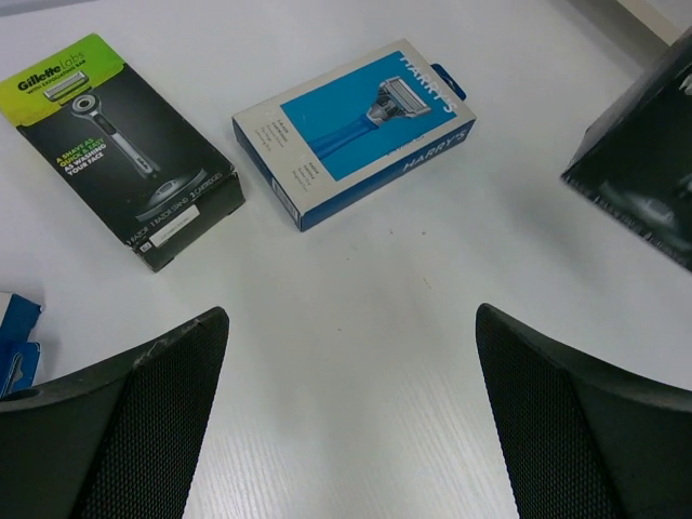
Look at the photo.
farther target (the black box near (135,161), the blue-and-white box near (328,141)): the blue-and-white box
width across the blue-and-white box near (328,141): 11.4 cm
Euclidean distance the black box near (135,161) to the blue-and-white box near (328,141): 15.1 cm
